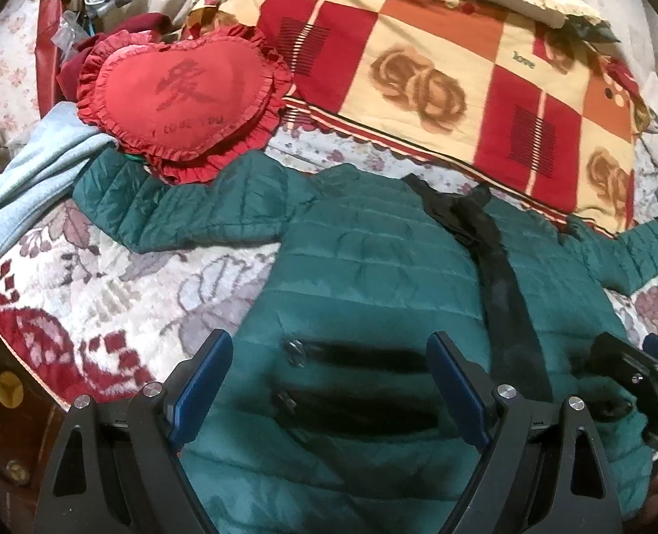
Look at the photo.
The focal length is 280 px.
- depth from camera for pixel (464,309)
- Around 212 mm
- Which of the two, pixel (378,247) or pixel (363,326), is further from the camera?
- Pixel (378,247)
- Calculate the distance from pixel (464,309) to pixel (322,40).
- Around 557 mm
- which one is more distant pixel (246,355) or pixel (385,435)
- Pixel (246,355)
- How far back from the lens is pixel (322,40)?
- Around 423 mm
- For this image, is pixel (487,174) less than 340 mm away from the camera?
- No
